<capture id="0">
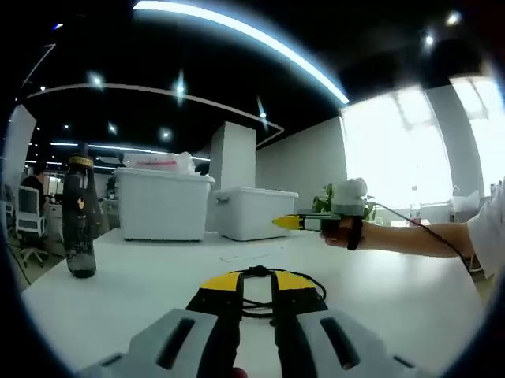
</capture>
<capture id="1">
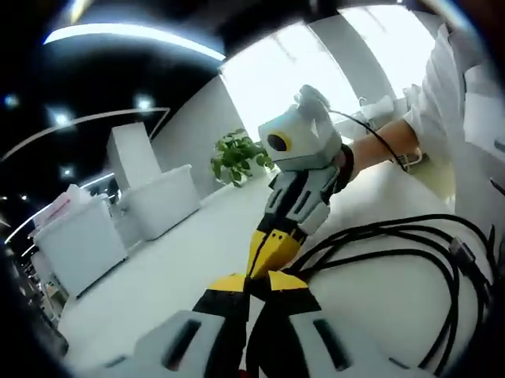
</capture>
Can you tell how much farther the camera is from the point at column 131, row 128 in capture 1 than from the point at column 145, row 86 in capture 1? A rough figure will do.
Depth-wise, the point at column 131, row 128 in capture 1 exceeds the point at column 145, row 86 in capture 1 by 36 centimetres.

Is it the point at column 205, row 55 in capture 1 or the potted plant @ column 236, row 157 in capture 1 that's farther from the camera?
Between the point at column 205, row 55 in capture 1 and the potted plant @ column 236, row 157 in capture 1, the one lying at greater depth is the point at column 205, row 55 in capture 1.

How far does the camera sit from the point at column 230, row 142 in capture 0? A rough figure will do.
From where the picture was taken, the point at column 230, row 142 in capture 0 is about 305 centimetres away.

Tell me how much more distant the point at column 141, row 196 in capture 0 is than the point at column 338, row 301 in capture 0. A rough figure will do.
Along the optical axis, the point at column 141, row 196 in capture 0 is offset behind the point at column 338, row 301 in capture 0 by 32 centimetres.

